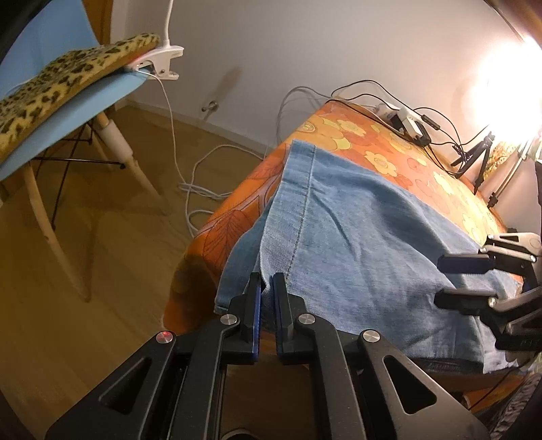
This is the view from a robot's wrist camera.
the spot at pixel (359, 223) camera range:
18.1 cm
the spot at pixel (309, 135) depth (from camera):
29.4 cm
depth of the spot at pixel (291, 54):
50.1 cm
the spot at pixel (325, 257) camera depth:
15.5 cm
far object the spot at pixel (111, 332) vs the spot at pixel (392, 277):
the spot at pixel (111, 332)
